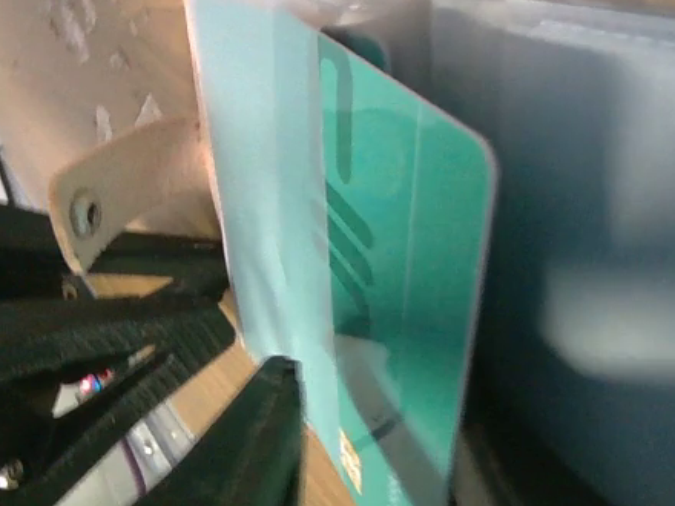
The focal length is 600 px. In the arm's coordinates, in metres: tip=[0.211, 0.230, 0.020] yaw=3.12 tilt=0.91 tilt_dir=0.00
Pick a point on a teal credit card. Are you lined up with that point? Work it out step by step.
Teal credit card: pixel (356, 192)
Spot straight below the gripper: (371, 384)
Error right in the image ≈ -0.002 m
Error up in the image ≈ 0.034 m
Image right, in the arm's axes = (cos(yaw), sin(yaw)) = (cos(3.12), sin(3.12)) = (-1.000, 0.022)
Image up, in the arm's axes = (-sin(yaw), cos(yaw)) = (-0.022, -1.000)
Move = error right × image right + error up × image up = -0.002 × (-1.000, 0.022) + 0.034 × (-0.022, -1.000) = (0.001, -0.034) m
Target = tip + move = (0.211, 0.230) + (0.001, -0.034) = (0.212, 0.196) m
Length of the move = √(0.001² + (-0.034)²) = 0.034 m
Lined up (within 0.02 m)? 0.034 ≥ 0.02, so no
